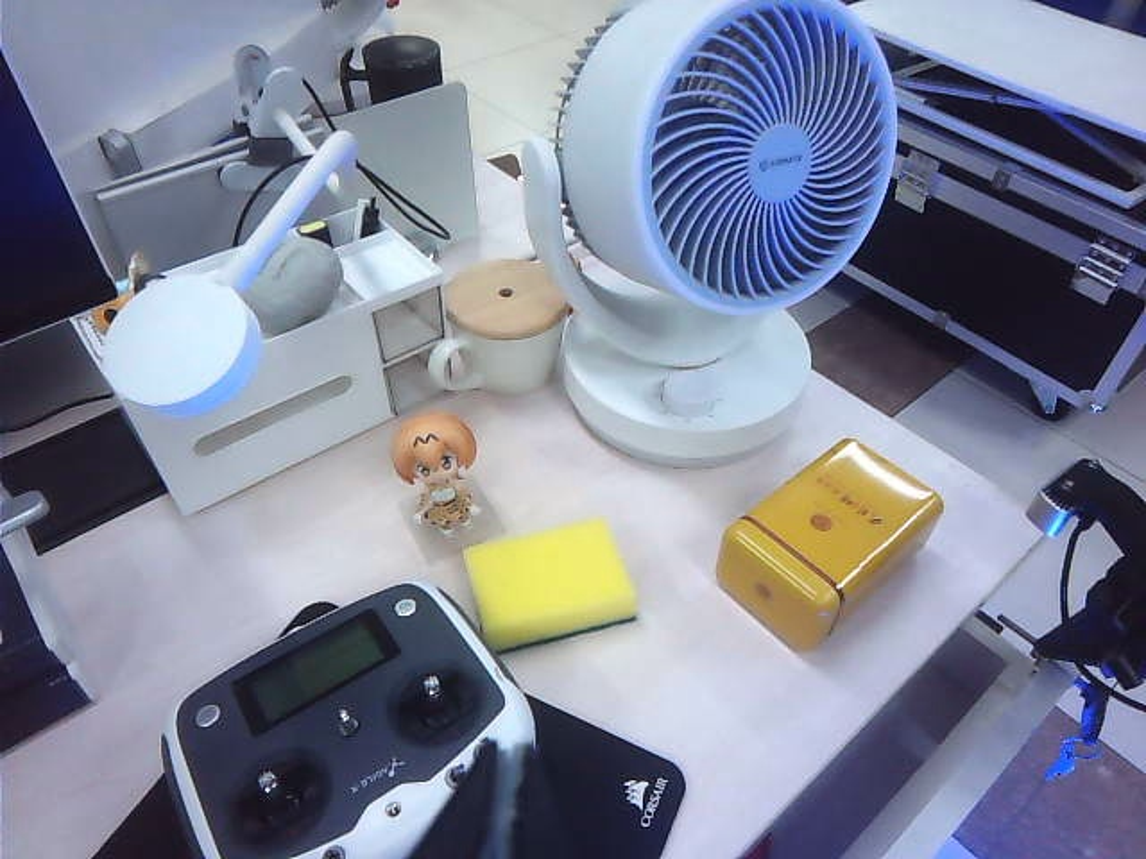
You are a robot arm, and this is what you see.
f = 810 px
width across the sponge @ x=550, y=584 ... 10.1 cm
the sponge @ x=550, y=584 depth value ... 53.0 cm
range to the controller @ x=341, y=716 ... 43.8 cm
